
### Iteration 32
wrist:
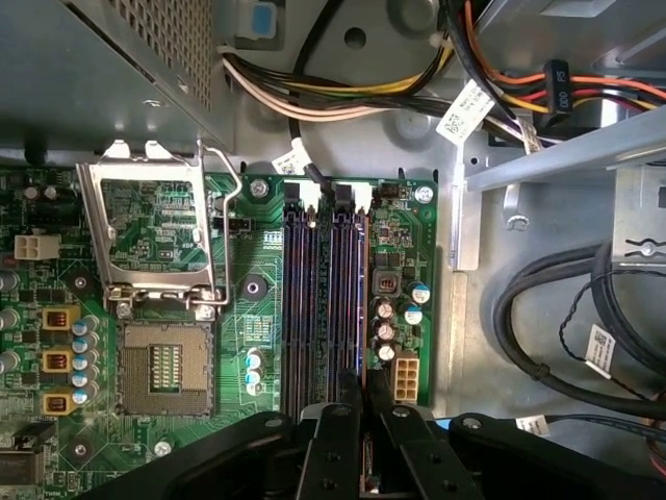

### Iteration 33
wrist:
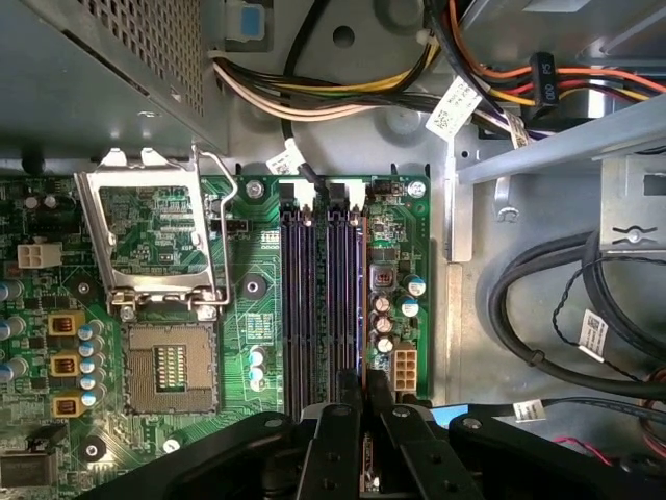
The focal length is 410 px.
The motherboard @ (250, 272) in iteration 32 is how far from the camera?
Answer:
7.1 inches
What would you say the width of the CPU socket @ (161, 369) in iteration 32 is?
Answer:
1.6 inches
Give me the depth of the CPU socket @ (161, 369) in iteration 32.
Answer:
7.1 inches
